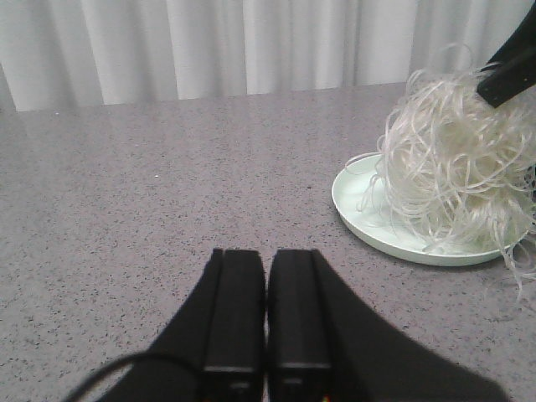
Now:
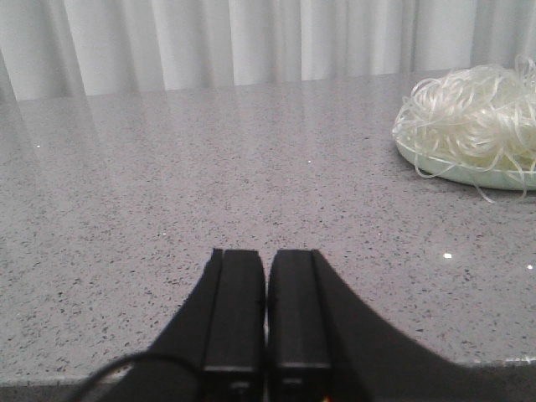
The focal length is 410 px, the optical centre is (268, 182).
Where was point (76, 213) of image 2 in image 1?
[19, 303]
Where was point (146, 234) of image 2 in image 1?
[95, 333]
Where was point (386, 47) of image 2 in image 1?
[329, 61]
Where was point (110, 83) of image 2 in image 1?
[42, 96]
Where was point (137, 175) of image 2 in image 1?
[81, 243]
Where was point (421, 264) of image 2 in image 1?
hidden
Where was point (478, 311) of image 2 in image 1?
out of view
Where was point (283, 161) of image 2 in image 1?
[230, 220]
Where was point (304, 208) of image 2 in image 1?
hidden
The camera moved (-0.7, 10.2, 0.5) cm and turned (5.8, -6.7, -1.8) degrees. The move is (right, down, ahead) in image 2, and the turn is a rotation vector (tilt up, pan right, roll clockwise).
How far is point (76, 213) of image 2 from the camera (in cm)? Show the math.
Same point in image 1: (19, 303)
Lens distortion: small
Without the rotation = (19, 303) rotated by (-5.8, 6.7, 1.8) degrees = (69, 333)
Parallax in y = 333 - 213 = 120 px
Pixels from centre = 333 - 182 = 151 px
Depth = (focal length × move down - pixels from centre × move ahead) / parallax = (410 × 10.2 - 151 × 0.5) / 120 = (4182 - 75.5) / 120 = 4106.5 / 120 = 34.2 cm
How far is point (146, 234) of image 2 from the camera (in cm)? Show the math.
Same point in image 1: (95, 333)
Lens distortion: small
Without the rotation = (95, 333) rotated by (-5.8, 6.7, 1.8) degrees = (138, 370)
Parallax in y = 370 - 234 = 136 px
Pixels from centre = 370 - 182 = 188 px
Depth = (focal length × move down - pixels from centre × move ahead) / parallax = (410 × 10.2 - 188 × 0.5) / 136 = (4182 - 94) / 136 = 4088 / 136 = 30.1 cm
